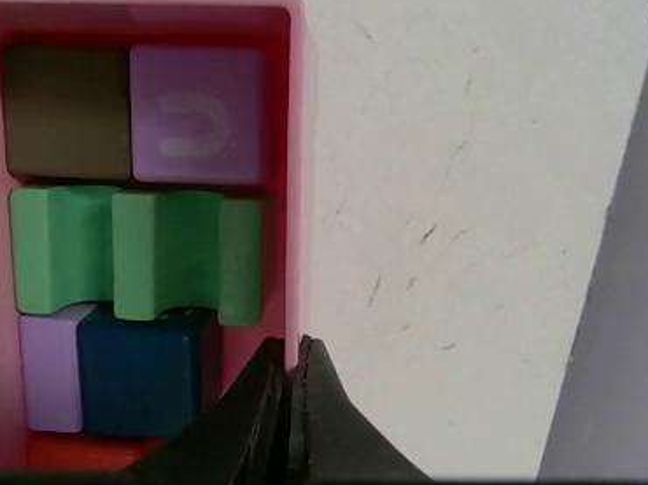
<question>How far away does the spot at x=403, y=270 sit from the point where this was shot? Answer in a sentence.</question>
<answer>As far as I can tell, the spot at x=403, y=270 is 0.319 metres from the camera.</answer>
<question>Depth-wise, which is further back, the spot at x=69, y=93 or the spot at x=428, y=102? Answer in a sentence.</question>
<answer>Of the pair the spot at x=69, y=93 and the spot at x=428, y=102, the one farther out is the spot at x=428, y=102.</answer>
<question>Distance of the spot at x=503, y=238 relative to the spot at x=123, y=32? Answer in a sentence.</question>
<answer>Between the spot at x=123, y=32 and the spot at x=503, y=238, the distance is 0.278 metres.</answer>
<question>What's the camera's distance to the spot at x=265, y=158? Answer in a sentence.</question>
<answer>The spot at x=265, y=158 is at a depth of 0.149 metres.</answer>
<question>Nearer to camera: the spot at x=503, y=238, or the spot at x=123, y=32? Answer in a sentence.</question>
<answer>Between the spot at x=503, y=238 and the spot at x=123, y=32, the one closer to the camera is the spot at x=123, y=32.</answer>
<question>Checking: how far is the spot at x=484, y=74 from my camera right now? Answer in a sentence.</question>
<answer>The camera sees the spot at x=484, y=74 at a depth of 0.355 metres.</answer>
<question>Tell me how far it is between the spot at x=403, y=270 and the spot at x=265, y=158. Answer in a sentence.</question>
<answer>The vector from the spot at x=403, y=270 to the spot at x=265, y=158 has a length of 0.180 metres.</answer>
